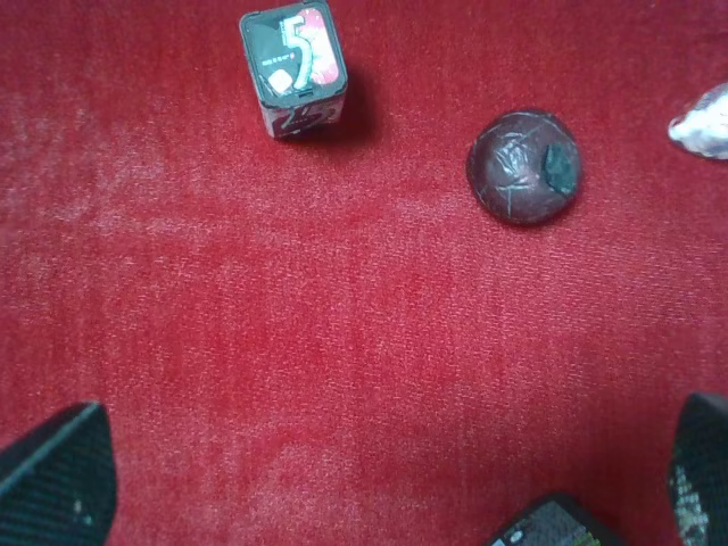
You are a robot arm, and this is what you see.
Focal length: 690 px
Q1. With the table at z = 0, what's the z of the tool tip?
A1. 267 millimeters.

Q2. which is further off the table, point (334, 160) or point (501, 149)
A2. Point (501, 149).

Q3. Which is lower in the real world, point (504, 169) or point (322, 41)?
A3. Point (504, 169).

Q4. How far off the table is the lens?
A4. 389 millimeters.

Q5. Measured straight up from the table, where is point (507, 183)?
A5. 49 millimeters.

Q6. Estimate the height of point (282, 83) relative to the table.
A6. 79 millimeters.

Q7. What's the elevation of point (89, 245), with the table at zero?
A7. 0 millimeters.

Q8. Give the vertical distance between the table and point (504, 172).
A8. 50 millimeters.

